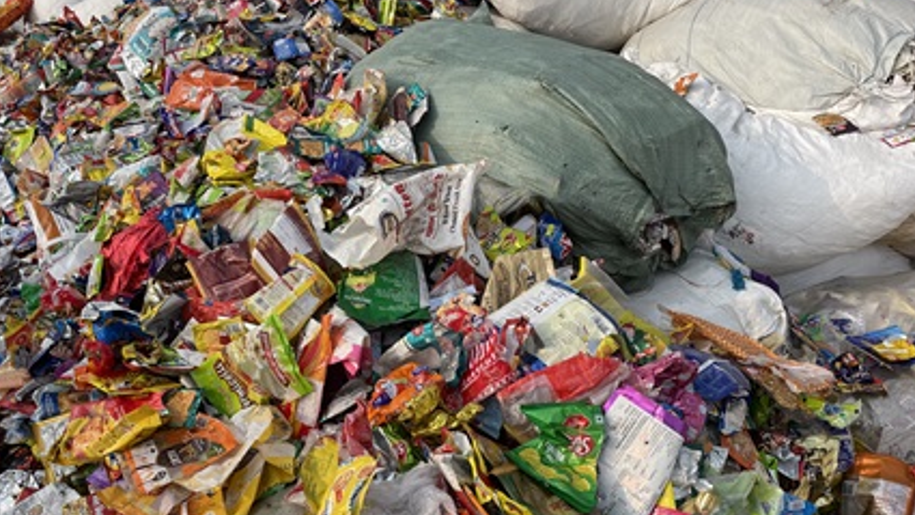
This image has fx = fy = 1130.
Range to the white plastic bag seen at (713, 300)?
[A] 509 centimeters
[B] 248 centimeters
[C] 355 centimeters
B
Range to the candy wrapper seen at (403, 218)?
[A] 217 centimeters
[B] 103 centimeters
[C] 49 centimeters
A
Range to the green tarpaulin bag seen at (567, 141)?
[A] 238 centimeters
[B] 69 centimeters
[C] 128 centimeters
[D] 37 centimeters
A
